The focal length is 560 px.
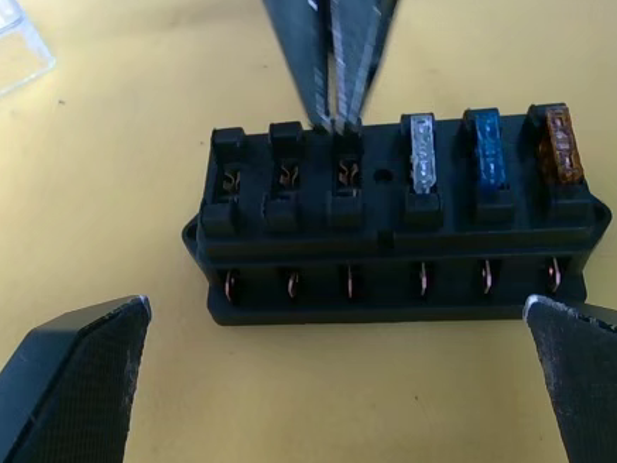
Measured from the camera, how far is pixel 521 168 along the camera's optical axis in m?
0.13

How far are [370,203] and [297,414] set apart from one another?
0.174ft

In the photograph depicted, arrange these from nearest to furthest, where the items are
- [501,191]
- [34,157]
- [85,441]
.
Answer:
[85,441]
[501,191]
[34,157]

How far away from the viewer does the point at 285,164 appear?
0.14 meters

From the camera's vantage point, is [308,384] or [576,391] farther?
[308,384]

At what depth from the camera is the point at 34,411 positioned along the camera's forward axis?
59mm

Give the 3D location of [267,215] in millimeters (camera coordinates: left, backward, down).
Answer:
(9, -125, -4)

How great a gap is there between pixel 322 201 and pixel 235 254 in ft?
0.08

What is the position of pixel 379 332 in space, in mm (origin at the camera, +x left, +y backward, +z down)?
(-18, -140, 26)

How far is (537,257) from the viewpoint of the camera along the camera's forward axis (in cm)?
12.5

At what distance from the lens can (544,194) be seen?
12.4 centimetres

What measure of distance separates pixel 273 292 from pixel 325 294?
13 mm

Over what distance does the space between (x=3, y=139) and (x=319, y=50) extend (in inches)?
5.67

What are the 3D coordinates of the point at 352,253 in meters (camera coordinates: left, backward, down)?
(-0.010, -0.126, 0.005)

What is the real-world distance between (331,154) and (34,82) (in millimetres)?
138

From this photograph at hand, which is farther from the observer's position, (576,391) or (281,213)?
(281,213)

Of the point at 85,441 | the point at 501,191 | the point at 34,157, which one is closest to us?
the point at 85,441

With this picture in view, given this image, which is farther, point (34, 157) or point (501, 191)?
point (34, 157)

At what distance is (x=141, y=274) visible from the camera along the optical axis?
6.09 inches

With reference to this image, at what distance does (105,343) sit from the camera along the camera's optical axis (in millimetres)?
78

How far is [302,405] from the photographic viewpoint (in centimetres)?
13.2

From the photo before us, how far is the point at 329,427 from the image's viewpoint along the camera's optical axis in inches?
5.07

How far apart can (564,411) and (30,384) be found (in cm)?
8.1
